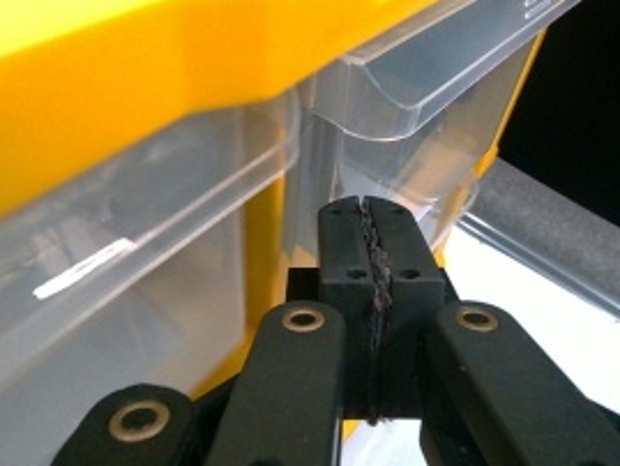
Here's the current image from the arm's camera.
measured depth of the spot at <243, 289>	11.2 cm.
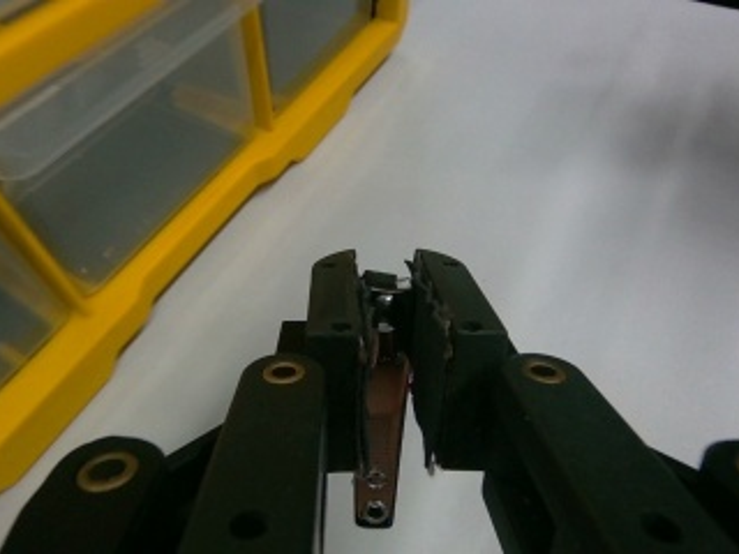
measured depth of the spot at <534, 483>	6.3 cm.
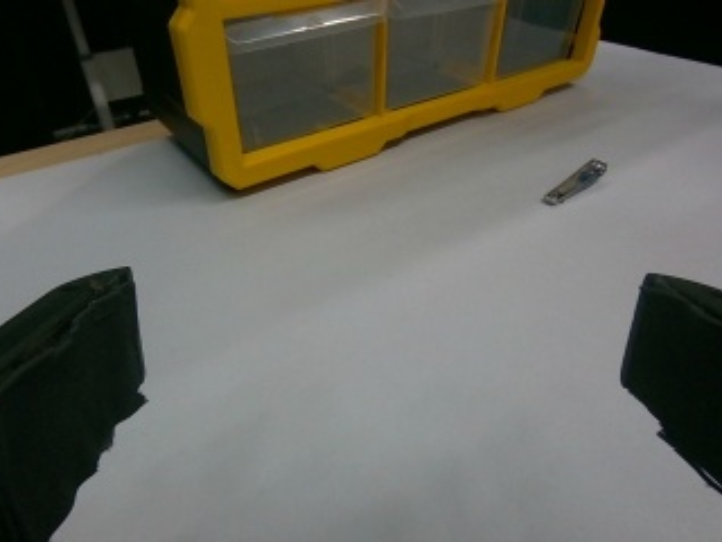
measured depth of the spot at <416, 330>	23.0 cm.
